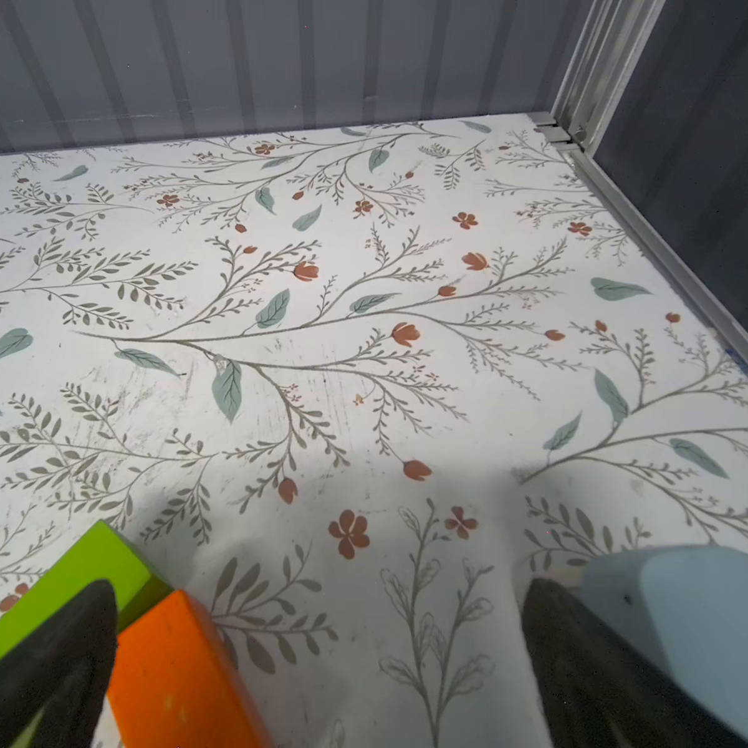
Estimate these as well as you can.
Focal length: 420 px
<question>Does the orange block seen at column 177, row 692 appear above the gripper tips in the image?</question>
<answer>no</answer>
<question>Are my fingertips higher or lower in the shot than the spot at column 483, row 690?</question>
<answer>higher</answer>
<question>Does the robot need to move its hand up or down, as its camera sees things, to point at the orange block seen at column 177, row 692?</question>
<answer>down</answer>
